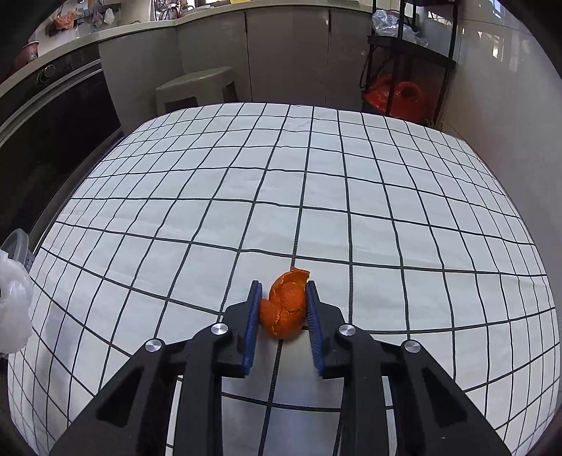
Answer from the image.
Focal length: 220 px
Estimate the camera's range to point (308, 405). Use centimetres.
8.8
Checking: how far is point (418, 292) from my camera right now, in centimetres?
12.4
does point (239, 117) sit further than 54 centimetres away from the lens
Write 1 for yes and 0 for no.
0
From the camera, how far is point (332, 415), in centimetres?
8.3
